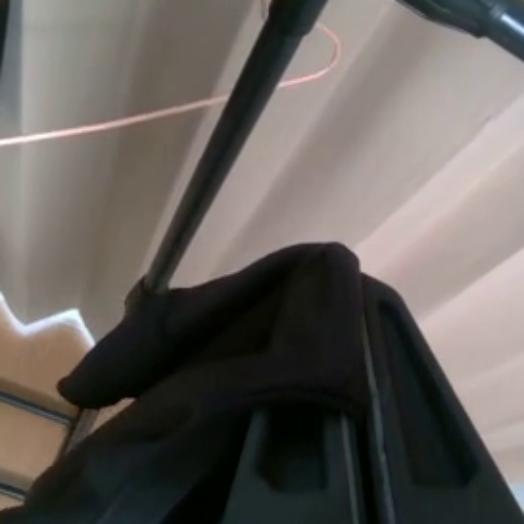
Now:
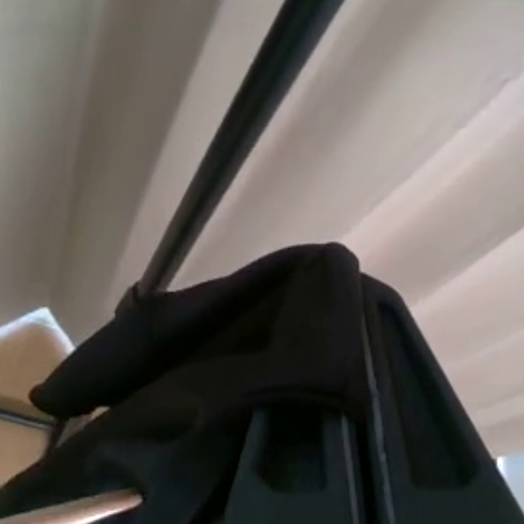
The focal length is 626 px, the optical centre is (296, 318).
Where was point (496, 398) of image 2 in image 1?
[502, 421]
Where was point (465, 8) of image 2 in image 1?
[455, 50]
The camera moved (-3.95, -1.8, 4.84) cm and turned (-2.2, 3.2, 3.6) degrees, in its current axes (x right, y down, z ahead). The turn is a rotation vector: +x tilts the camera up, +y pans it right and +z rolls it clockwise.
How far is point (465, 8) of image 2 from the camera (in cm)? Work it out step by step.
In image 1: (455, 50)
Lens distortion: small
Corrected for the turn = (455, 50) rotated by (2.2, -3.2, -3.6) degrees = (403, 16)
Parallax in x = 403 - 465 = -62 px
Pixels from centre = 403 - 296 = 107 px
Depth = (focal length * move right - pixels from centre * move ahead) / parallax = (626 * (-3.95) - 107 * 4.84) / (-62) = (-2472.7 - 517.88) / (-62) = -2990.58 / (-62) = 48.2 cm
